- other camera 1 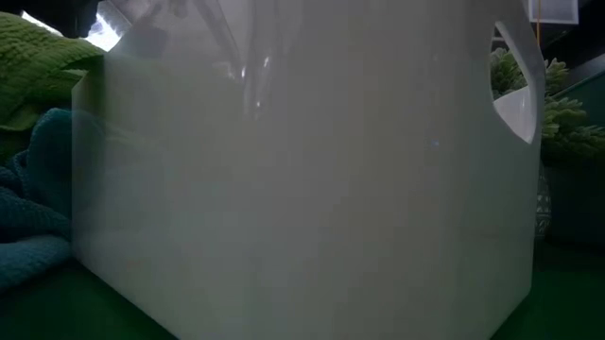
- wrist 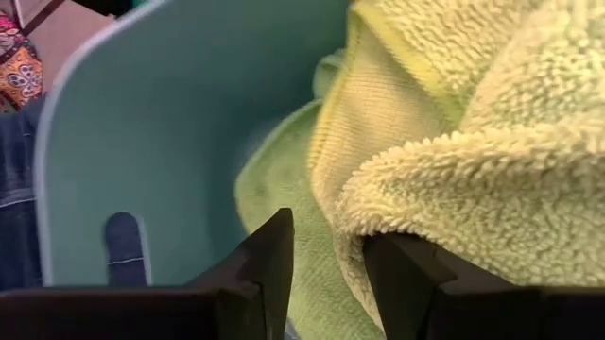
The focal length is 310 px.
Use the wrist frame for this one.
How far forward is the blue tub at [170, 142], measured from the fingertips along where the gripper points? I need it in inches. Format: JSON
{"result_in": 2.6}
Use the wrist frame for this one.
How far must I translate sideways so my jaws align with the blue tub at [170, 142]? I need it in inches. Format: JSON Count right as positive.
{"right_in": -3.3}
